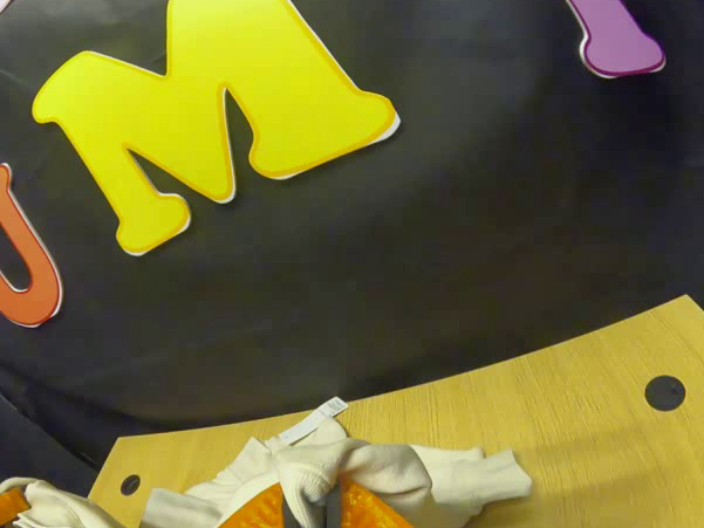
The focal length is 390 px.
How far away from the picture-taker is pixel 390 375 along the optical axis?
49.9cm

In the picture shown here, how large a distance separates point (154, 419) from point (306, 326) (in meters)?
0.437

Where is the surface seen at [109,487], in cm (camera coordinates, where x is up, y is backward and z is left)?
(-49.3, -50.6, 48.2)

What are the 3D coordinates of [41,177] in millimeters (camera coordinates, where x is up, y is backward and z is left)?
(161, -378, 416)

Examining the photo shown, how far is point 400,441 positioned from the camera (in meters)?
0.424

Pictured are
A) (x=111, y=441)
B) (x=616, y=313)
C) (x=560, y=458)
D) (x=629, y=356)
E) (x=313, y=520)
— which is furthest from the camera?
(x=111, y=441)

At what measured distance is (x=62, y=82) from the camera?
0.313m

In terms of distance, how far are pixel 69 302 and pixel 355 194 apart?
1.555ft

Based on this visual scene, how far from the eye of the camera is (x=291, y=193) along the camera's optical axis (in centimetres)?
38.1

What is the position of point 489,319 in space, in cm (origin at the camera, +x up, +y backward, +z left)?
(-7.2, -44.2, -17.2)

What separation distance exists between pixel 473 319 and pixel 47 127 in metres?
0.623

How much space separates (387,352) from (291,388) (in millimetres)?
164

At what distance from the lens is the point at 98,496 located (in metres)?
0.488

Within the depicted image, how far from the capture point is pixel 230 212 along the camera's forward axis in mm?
395

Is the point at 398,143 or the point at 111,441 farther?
the point at 111,441

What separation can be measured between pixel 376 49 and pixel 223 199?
0.239 m

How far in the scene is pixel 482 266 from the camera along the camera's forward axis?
40.8 centimetres

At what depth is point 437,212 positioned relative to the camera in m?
0.381

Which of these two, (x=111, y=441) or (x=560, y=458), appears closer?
(x=560, y=458)

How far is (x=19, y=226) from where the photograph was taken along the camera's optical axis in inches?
16.24

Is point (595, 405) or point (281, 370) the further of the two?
point (281, 370)

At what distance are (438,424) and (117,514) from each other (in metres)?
0.599

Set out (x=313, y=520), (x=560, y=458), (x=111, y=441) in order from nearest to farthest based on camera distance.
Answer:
1. (x=313, y=520)
2. (x=560, y=458)
3. (x=111, y=441)
